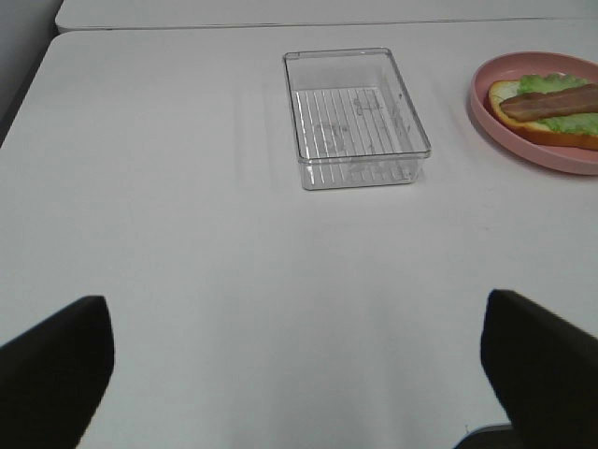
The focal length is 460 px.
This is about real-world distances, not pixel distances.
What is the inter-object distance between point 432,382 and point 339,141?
11.01 inches

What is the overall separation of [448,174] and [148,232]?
320 mm

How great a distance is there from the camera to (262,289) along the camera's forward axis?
0.407 m

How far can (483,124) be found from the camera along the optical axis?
53.9 centimetres

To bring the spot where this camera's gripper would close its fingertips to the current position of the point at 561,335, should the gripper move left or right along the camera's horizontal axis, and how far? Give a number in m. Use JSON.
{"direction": "right", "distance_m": 0.053}

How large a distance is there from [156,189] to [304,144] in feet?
0.559

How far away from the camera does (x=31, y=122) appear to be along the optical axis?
0.545 meters

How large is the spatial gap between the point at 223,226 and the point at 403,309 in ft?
0.606

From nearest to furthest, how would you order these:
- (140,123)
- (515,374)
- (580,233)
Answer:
(515,374), (580,233), (140,123)

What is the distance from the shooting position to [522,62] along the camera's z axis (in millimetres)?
609

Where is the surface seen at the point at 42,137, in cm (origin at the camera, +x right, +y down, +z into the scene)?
(-28.9, -7.6, 52.9)

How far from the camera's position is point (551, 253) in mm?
439

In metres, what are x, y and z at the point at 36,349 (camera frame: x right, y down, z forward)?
(-0.050, 0.028, 0.089)

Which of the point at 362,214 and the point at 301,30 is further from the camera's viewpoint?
the point at 301,30

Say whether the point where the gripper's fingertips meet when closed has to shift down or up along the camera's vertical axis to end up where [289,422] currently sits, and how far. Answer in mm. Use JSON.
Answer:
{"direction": "down", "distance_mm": 126}

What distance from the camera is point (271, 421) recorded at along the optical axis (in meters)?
0.336

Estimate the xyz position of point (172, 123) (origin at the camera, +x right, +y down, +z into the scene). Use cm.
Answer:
(-14.8, -9.5, 54.8)

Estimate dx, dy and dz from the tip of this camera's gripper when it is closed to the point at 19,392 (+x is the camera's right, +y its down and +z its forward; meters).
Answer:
(-0.049, 0.002, -0.038)

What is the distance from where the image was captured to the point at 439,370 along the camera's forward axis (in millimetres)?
363

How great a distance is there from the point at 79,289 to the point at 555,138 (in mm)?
511

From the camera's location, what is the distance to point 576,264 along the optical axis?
1.415 feet

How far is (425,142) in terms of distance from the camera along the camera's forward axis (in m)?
0.464

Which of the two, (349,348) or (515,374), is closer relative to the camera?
(515,374)

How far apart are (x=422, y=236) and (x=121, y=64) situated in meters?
0.456

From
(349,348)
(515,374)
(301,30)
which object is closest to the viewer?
(515,374)

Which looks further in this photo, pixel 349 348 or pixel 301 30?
pixel 301 30

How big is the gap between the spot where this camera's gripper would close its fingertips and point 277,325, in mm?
274
